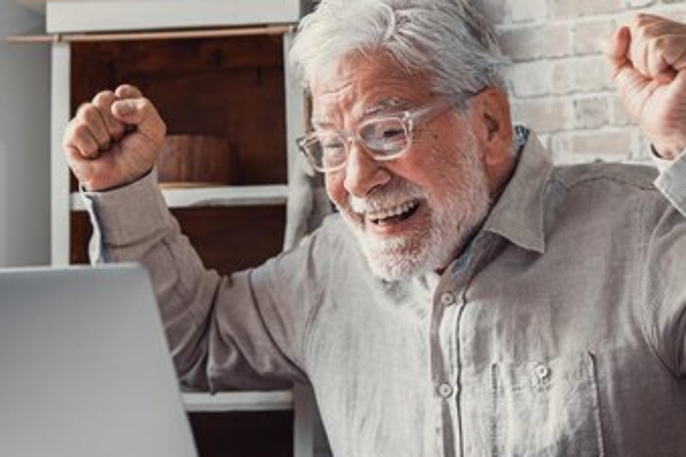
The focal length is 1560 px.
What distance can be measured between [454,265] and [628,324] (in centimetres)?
27

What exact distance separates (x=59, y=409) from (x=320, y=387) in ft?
3.48

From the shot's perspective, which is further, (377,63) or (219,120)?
(219,120)

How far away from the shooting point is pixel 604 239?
7.33 feet

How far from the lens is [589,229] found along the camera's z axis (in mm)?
2252

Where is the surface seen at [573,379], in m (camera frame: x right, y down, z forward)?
(0.32, 0.21, 2.20)

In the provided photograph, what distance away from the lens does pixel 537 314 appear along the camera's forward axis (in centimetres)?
224

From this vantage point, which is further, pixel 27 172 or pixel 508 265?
pixel 27 172

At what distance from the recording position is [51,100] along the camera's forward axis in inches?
124

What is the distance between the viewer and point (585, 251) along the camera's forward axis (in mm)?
2237

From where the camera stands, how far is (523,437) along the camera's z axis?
2.20 meters

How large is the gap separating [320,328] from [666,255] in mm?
589

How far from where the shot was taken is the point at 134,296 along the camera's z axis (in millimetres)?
1352

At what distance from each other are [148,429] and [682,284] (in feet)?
3.28

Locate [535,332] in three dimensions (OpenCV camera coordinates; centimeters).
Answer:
(27, 15, 223)

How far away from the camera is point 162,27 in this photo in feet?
9.67

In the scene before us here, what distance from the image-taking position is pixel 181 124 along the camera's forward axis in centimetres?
324

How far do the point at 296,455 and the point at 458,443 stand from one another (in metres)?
0.67

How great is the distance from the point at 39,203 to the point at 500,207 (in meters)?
1.27

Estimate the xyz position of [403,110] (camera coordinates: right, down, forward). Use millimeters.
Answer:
(89, -174, 2293)

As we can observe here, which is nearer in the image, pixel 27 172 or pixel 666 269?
pixel 666 269
